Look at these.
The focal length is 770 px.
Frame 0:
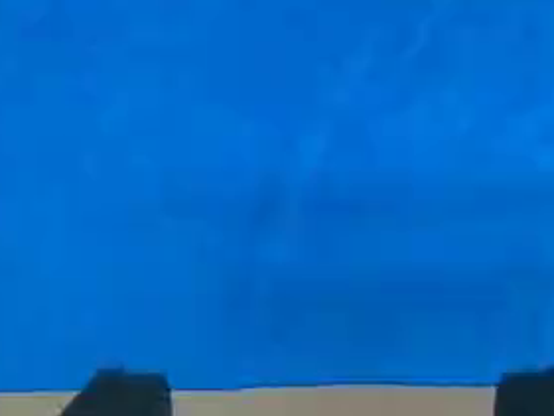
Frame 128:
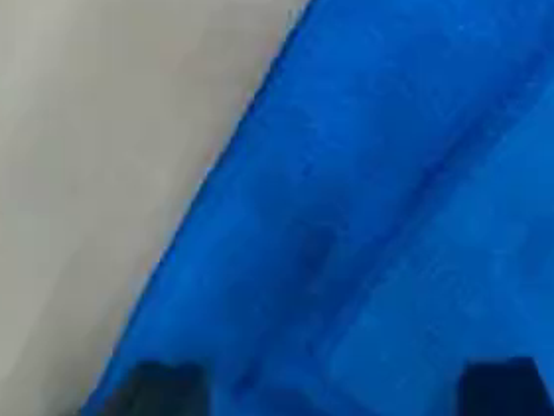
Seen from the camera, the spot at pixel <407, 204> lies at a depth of 174 mm.
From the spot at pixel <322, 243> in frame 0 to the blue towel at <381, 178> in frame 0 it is 73 mm.
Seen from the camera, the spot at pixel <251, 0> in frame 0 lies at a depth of 603 mm.
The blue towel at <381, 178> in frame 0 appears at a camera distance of 620 mm.
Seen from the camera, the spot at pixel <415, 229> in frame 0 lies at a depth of 627 mm.
